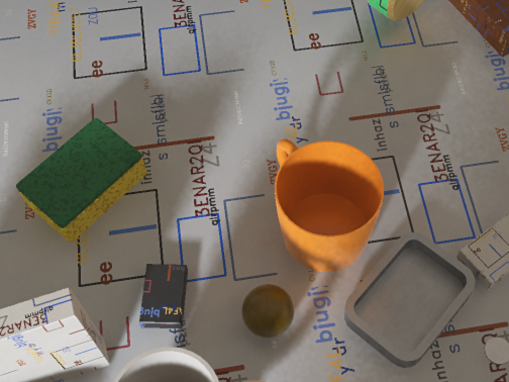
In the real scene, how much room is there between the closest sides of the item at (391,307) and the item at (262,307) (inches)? 1.6 inches
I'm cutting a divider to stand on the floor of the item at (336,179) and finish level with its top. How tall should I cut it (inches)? 3.1 inches
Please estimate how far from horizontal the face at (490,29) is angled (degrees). 90°
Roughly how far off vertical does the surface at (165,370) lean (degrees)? 0°
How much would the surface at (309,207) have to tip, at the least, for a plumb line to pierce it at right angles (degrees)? 0°
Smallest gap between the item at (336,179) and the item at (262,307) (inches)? 1.3 inches
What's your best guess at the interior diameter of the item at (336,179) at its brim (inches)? 3.3 inches
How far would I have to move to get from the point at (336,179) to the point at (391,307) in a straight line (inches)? 4.7 inches
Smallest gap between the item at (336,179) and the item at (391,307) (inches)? 0.7 inches
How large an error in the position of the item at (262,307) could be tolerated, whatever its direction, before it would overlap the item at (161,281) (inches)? 2.0 inches
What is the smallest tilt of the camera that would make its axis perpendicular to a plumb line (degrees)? 62°
